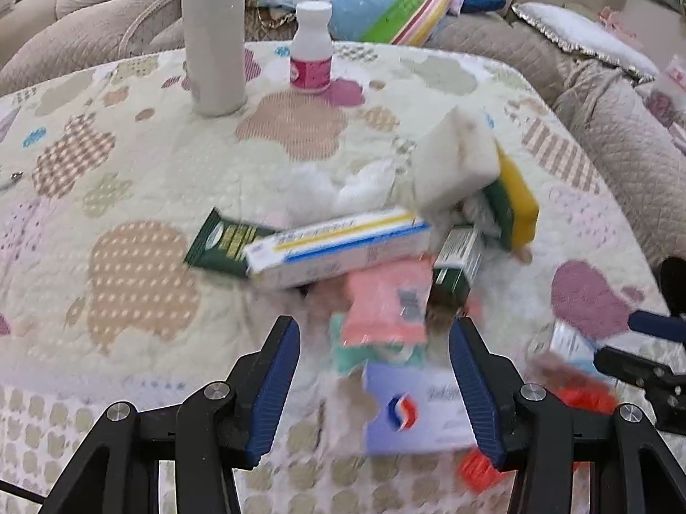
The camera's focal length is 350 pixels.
Considering only the image's vertical axis, to reach the pink-labelled bottle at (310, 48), which way does the pink packet need to move?
Answer: up
If someone dragged the pink-labelled bottle to the pink packet, would that drag bring the object closer to the camera or farther from it?
Answer: closer
Is the 8 cm finger gap too small to fit the pink packet? True or false?
Answer: False.
What horizontal direction, left or right, takes the pink packet to the white cylinder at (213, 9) in this picture?
Answer: left
Which direction in the image, down or up, should the white cylinder be moved toward the pink packet?
Answer: down
